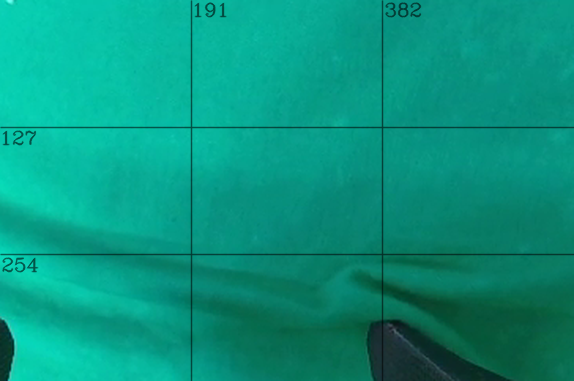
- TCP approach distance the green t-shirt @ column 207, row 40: 6.4 centimeters.
